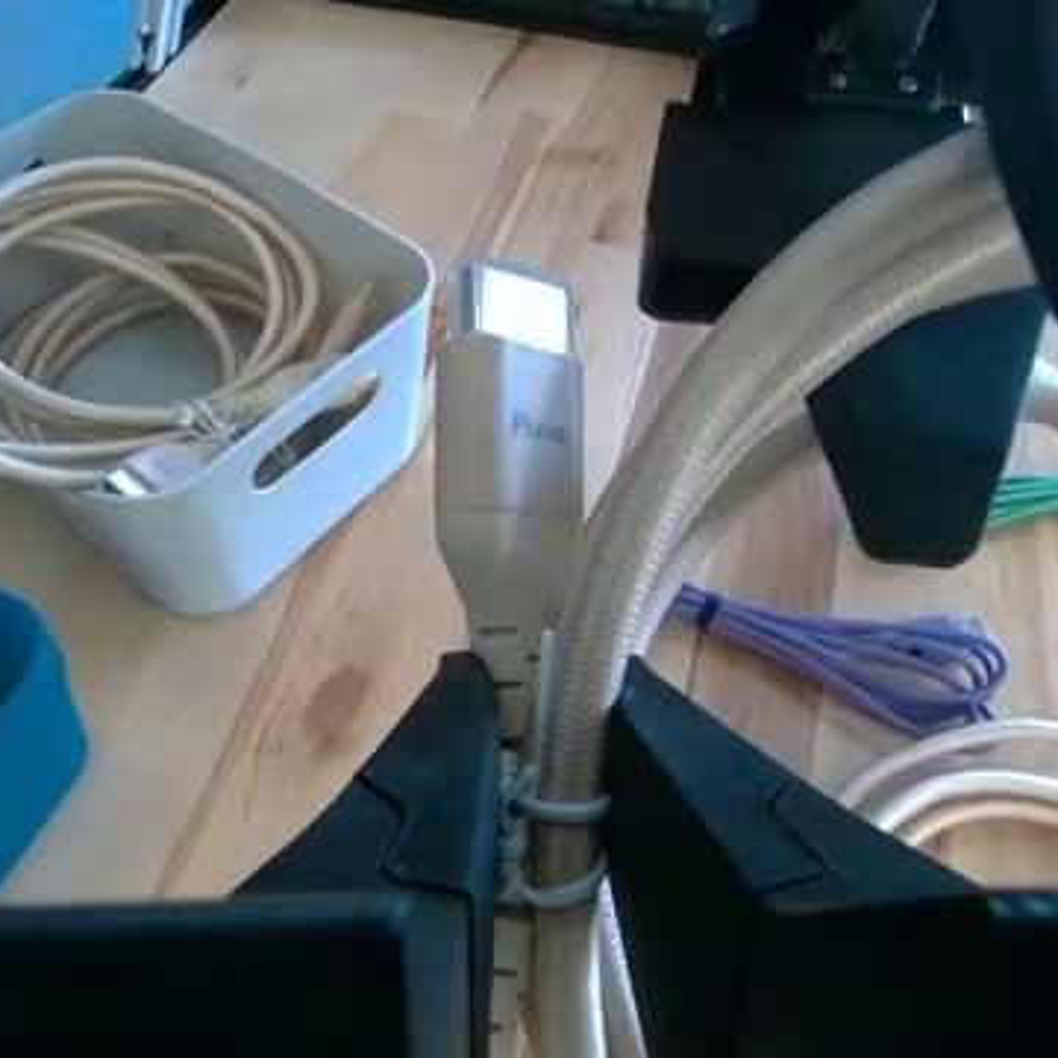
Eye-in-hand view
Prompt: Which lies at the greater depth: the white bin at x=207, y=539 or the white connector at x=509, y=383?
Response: the white bin

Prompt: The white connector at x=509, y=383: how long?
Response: 5.0 centimetres

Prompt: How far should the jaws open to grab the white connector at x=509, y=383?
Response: 1.5 centimetres

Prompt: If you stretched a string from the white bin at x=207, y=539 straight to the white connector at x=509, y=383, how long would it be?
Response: 22.6 centimetres

